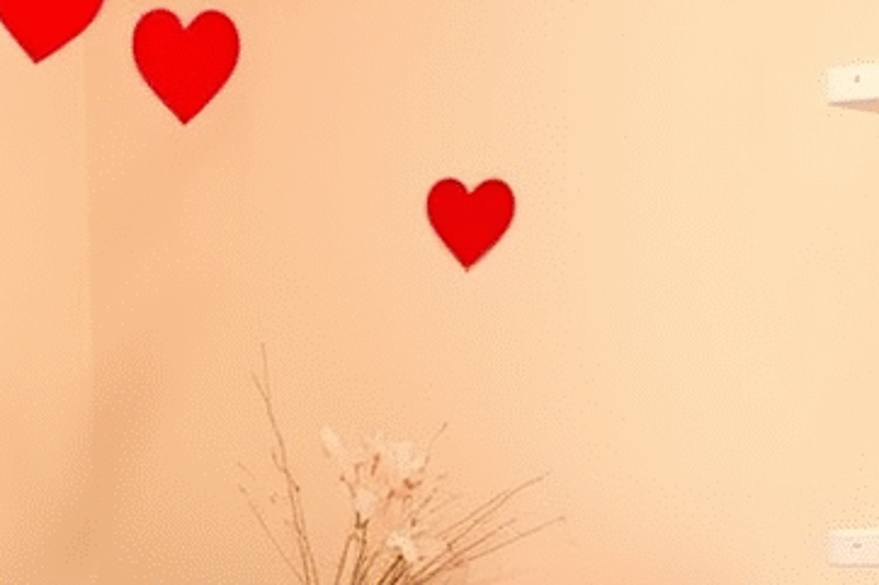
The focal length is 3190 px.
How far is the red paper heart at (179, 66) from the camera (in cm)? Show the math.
Endpoints: (177, 14), (177, 120)
Physical size: about 9.3 cm
Size in the image = 120 - 14 = 106 px
Distance = focal length * physical size / size in the image = 3190 * 9.3 / 106 = 279.9 cm
